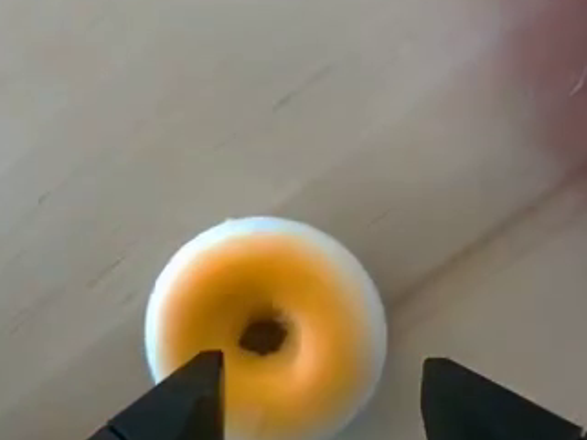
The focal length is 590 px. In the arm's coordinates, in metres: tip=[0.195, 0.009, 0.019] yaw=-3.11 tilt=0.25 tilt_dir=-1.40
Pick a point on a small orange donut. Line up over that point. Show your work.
Small orange donut: at (266, 293)
Spot straight below the gripper: (328, 362)
Offset right in the picture ≈ -0.014 m
Offset up in the picture ≈ 0.014 m
Picture right, in the arm's axes = (cos(yaw), sin(yaw)) = (cos(-3.11), sin(-3.11)) = (-1.000, -0.032)
Picture up, in the arm's axes = (-sin(yaw), cos(yaw)) = (0.032, -1.000)
Move = offset right · picture right + offset up · picture up = -0.014 · (-1.000, -0.032) + 0.014 · (0.032, -1.000) = (0.014, -0.014) m
Target = tip + move = (0.195, 0.009) + (0.014, -0.014) = (0.209, -0.005) m
Distance to move = √(0.014² + (-0.014)²) = 0.01980 m
Lined up before moving (within 0.02 m)? 0.01980 < 0.02, so yes
